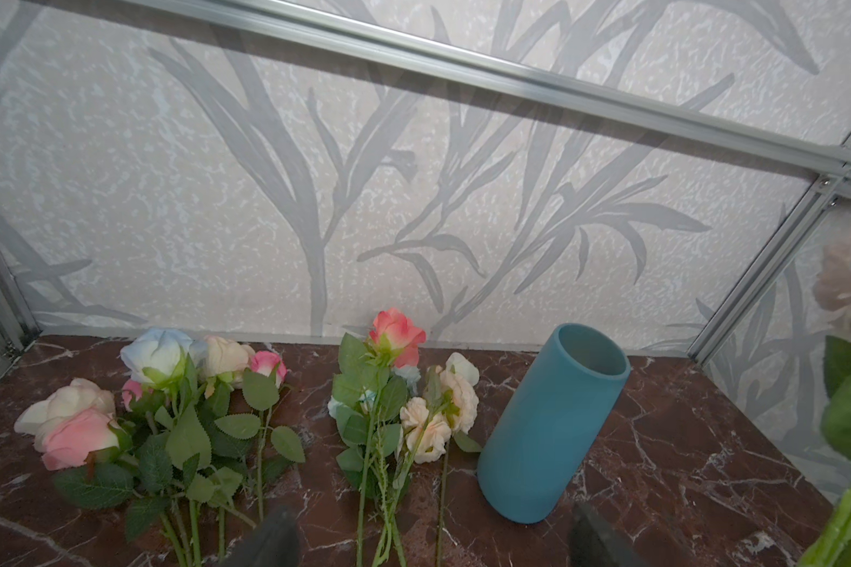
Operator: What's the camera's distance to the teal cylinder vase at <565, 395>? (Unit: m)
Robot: That's 0.323 m.
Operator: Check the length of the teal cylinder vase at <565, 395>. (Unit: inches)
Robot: I'd guess 8.6 in.
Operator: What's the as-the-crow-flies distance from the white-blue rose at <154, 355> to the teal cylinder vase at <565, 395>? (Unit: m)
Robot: Approximately 0.424 m.
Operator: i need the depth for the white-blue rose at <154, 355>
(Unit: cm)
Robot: It's about 39.1 cm away.
